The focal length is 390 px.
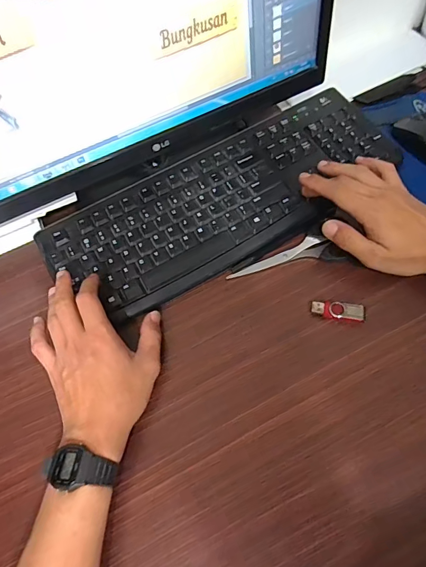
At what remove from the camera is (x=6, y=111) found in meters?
0.342

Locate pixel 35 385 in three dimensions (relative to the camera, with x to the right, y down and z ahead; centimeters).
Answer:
(-19.0, 10.8, 41.4)

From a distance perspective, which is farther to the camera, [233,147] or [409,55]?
[409,55]

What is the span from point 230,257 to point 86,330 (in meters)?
0.175

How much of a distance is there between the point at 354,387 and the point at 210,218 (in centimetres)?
24.1

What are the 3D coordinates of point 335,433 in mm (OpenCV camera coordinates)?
(114, 140, 362)

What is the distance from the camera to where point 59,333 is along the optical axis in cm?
37.4

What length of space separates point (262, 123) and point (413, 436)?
15.83 inches

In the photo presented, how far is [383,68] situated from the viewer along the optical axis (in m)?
0.726

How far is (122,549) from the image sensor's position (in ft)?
1.059

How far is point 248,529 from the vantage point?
0.327 meters

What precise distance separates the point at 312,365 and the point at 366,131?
31.6 centimetres

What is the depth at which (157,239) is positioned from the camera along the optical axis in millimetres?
448

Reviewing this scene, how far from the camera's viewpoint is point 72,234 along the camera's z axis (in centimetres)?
45.6

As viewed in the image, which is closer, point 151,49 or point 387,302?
point 151,49

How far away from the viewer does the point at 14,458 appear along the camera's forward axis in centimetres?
36.9

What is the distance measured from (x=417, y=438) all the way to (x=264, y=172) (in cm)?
32.9

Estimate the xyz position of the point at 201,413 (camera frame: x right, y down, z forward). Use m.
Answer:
(-0.011, 0.125, 0.373)

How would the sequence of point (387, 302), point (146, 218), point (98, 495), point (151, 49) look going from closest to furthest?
point (98, 495) → point (151, 49) → point (387, 302) → point (146, 218)

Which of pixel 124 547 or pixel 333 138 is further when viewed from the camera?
pixel 333 138

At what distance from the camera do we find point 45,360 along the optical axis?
0.374 metres

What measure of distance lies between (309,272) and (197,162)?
0.197 meters

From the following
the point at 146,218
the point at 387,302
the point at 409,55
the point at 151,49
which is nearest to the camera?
the point at 151,49
